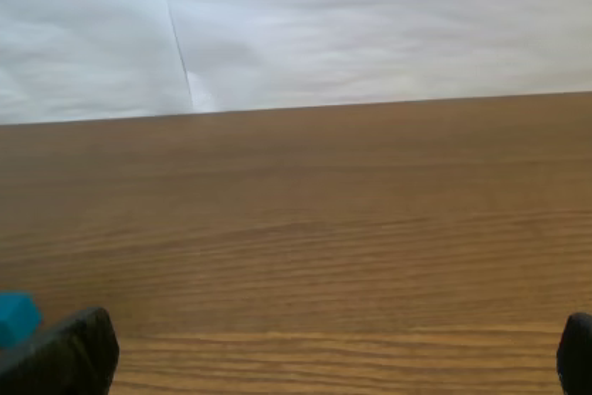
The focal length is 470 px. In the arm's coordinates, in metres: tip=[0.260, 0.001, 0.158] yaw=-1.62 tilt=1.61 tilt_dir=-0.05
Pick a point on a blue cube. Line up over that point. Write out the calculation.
Blue cube: at (6, 318)
Where the gripper would land: below the picture
Offset right in the picture ≈ -0.243 m
Offset up in the picture ≈ 0.133 m
Picture right, in the arm's axes = (cos(yaw), sin(yaw)) = (cos(-1.62), sin(-1.62)) = (-0.049, -0.999)
Picture up, in the arm's axes = (-sin(yaw), cos(yaw)) = (0.999, -0.049)
Move = offset right × picture right + offset up × picture up = -0.243 × (-0.049, -0.999) + 0.133 × (0.999, -0.049) = (0.145, 0.236) m
Goal = tip + move = (0.260, 0.001) + (0.145, 0.236) = (0.405, 0.237) m
Length of the move = √(0.145² + 0.236²) = 0.277 m
Lined up before moving (within 0.02 m)? 0.277 ≥ 0.02, so no
